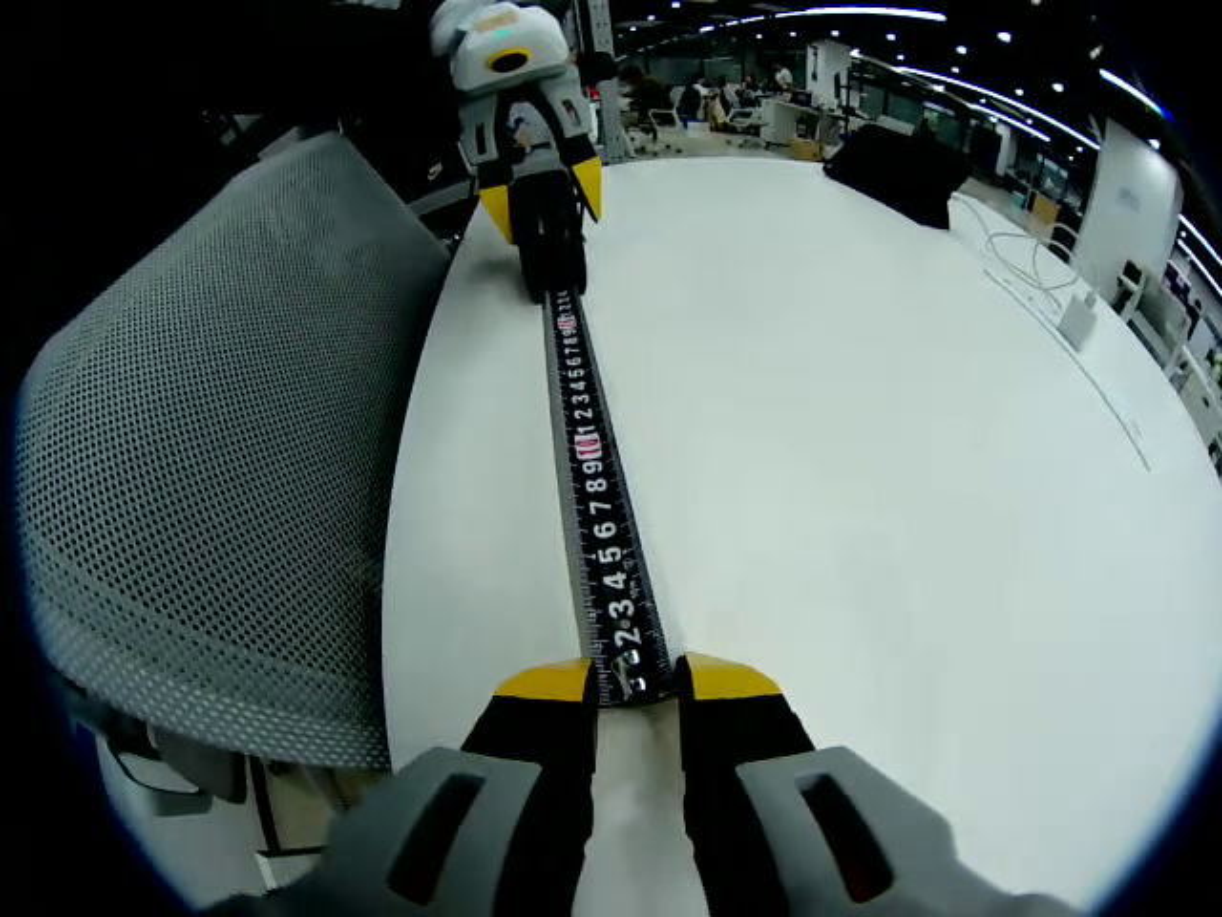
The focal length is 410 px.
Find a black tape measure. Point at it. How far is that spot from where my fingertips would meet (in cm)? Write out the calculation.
Where the fingertips would meet: pixel (638, 655), depth ≈ 12.5 cm
Black tape measure: pixel (608, 572), depth ≈ 13.7 cm
Ahead = object depth - fingertip depth = 13.7 - 12.5 = 1.2 cm
Right of the fingertips ≈ -1.0 cm
Down from the fingertips ≈ -2.6 cm
Total distance = √(ahead² + right² + down²) = √(1.2² + (-1.0)² + (-2.6)²) = 3.0 cm
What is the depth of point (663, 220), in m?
0.346
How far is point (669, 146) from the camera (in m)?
2.904
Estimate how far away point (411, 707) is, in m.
0.122
